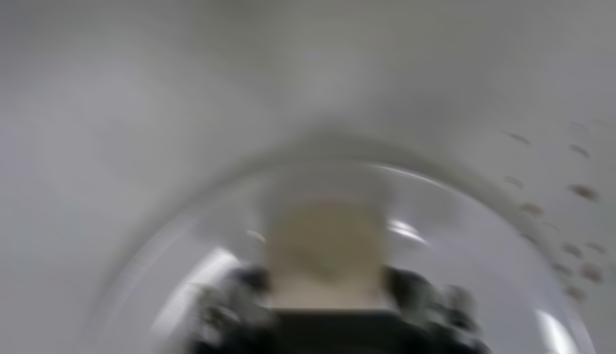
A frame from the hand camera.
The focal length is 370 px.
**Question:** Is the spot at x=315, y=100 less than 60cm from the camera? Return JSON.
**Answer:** {"value": true}

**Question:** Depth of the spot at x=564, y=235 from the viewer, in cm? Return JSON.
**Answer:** {"value_cm": 25.5}

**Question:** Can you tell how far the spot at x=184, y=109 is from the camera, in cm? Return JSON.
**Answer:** {"value_cm": 25.4}

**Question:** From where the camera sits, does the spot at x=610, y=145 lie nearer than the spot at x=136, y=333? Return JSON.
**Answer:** {"value": false}

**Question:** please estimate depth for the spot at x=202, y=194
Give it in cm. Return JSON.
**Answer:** {"value_cm": 24.9}

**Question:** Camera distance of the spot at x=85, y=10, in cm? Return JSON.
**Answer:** {"value_cm": 25.9}

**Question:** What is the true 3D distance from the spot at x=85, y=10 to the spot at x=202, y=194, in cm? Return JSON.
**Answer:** {"value_cm": 15.4}

